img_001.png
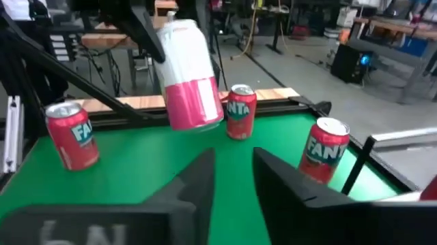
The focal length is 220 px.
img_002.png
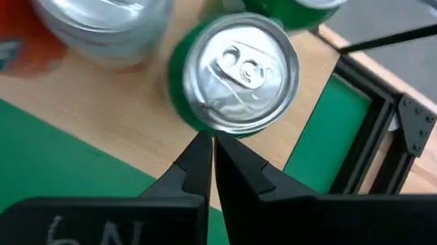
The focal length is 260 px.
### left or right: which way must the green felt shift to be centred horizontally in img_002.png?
left

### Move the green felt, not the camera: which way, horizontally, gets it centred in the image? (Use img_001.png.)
right

